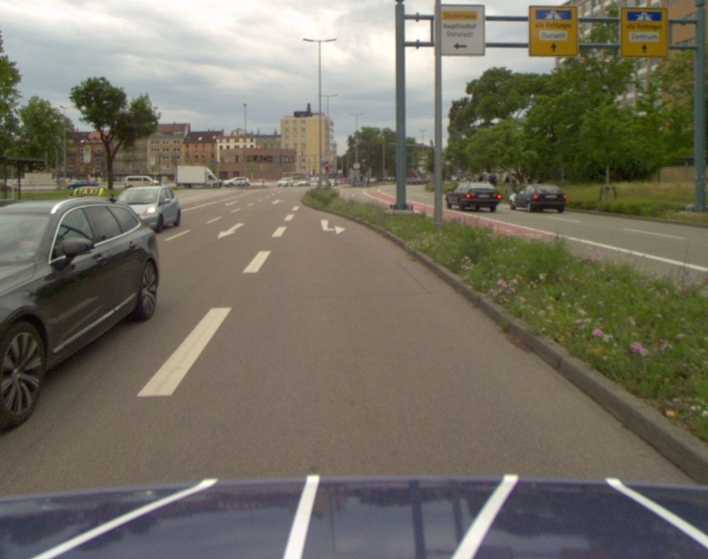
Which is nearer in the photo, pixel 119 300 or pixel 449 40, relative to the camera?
pixel 119 300

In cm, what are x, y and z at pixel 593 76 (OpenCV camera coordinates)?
(2038, -1755, 4987)

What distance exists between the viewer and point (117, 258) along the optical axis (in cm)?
592

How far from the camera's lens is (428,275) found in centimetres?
986

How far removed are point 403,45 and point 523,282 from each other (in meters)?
13.5

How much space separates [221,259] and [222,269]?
1494mm

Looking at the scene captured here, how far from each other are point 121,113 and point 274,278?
5009 centimetres

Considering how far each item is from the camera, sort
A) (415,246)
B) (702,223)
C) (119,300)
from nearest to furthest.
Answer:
1. (119,300)
2. (415,246)
3. (702,223)

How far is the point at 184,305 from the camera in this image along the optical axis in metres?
8.20

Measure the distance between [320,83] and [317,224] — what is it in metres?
27.2

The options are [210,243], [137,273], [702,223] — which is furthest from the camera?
[702,223]

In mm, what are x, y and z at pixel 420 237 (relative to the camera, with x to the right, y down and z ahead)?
(1487, -1031, 14107)

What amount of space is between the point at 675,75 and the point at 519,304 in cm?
7344

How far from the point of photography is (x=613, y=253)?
42.9 feet

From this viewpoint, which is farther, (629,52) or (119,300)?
(629,52)

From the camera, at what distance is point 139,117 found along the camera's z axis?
2117 inches

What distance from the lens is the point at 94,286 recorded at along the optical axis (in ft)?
16.8

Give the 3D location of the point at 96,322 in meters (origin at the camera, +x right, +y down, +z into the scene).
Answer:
(-2.35, 0.38, 5.23)

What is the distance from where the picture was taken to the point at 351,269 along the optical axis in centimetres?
1076

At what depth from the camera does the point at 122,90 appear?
51.5 metres

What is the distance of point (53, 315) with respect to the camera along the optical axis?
436cm

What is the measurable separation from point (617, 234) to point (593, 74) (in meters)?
37.9

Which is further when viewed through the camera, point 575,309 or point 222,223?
point 222,223
